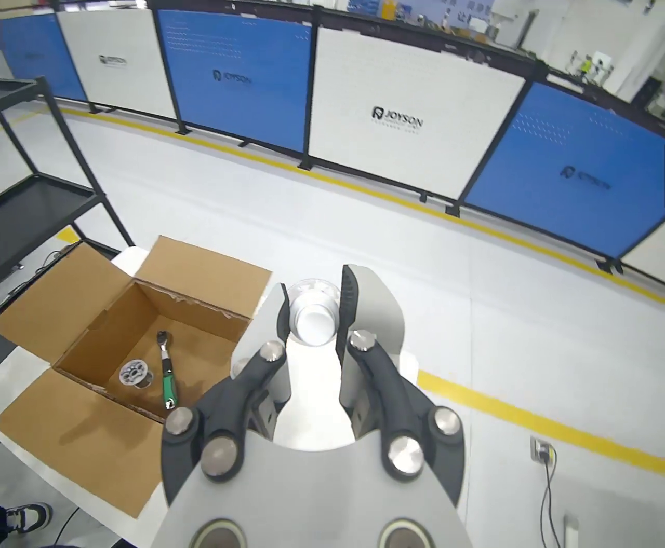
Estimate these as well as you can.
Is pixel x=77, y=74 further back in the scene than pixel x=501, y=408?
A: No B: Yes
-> B
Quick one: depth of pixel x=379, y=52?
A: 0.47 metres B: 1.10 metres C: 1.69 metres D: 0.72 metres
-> C
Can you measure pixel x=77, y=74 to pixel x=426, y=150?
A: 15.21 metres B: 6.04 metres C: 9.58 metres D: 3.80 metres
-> D
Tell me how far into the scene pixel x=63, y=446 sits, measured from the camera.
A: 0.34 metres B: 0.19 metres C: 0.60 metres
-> A
